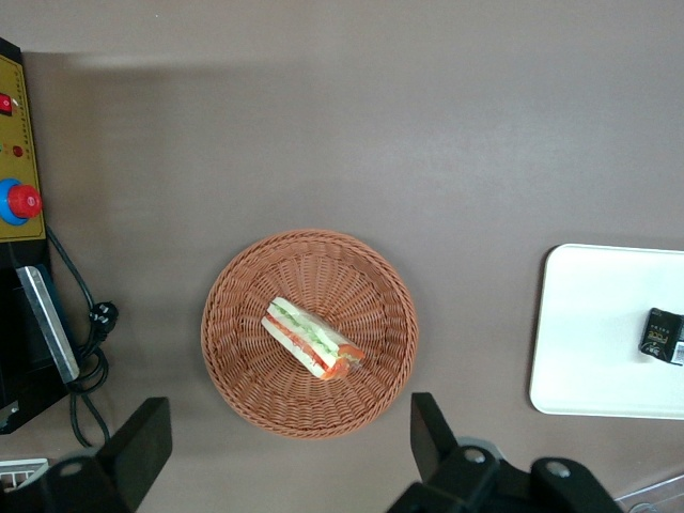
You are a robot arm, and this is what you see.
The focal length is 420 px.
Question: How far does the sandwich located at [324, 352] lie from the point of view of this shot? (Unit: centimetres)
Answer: About 50.0 cm

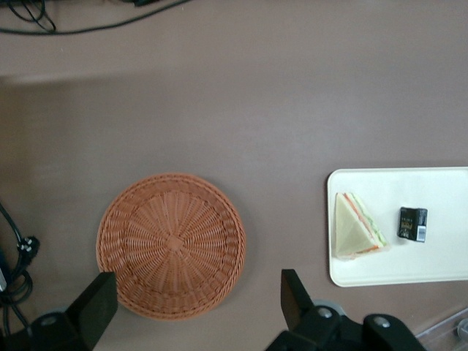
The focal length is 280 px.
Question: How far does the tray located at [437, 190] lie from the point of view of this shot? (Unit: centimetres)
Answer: About 66.8 cm

